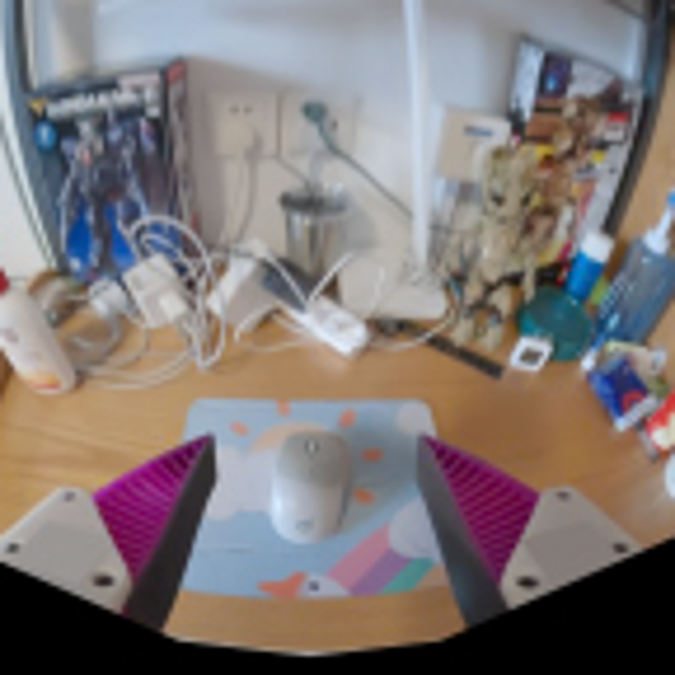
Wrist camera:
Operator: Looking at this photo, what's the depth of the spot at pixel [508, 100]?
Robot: About 17.4 in.
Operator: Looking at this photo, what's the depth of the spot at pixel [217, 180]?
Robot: About 19.8 in.
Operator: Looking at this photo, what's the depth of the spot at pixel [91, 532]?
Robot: About 3.2 in.
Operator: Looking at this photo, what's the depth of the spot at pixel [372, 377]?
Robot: About 18.6 in.
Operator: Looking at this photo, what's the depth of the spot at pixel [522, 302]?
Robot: About 20.8 in.
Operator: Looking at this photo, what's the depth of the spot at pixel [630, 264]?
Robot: About 18.1 in.
